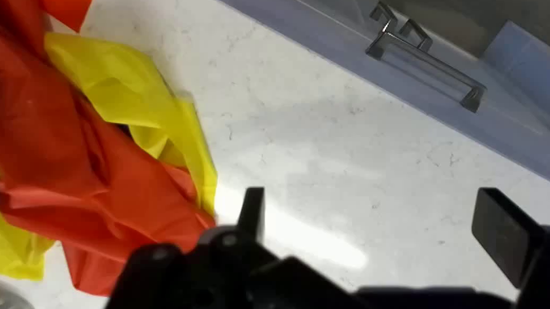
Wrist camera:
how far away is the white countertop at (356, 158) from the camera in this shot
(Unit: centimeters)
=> 32.3
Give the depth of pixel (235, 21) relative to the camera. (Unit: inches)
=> 11.0
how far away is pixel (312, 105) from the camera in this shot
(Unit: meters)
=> 0.305
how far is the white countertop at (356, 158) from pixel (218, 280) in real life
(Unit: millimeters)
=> 229
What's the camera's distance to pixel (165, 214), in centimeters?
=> 35.4
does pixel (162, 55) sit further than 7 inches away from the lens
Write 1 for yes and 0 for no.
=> 1
